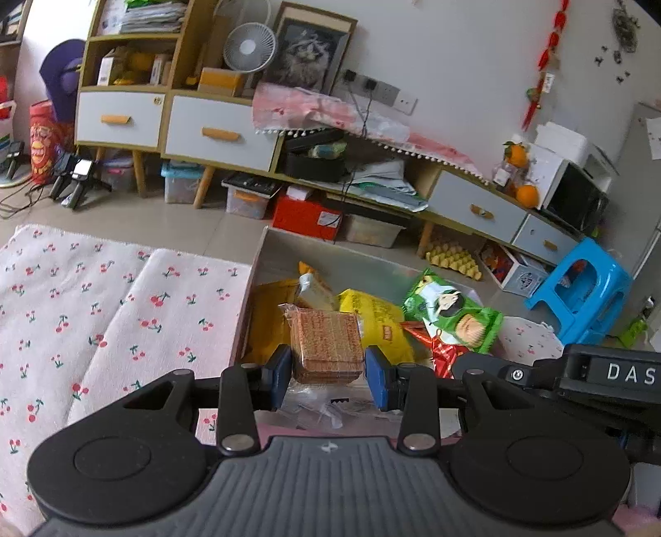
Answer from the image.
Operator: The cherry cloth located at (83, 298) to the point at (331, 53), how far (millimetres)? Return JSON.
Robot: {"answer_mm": 1119}
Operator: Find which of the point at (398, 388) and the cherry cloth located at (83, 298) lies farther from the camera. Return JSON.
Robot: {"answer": "cherry cloth located at (83, 298)"}
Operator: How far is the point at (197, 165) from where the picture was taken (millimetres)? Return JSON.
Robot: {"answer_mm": 935}
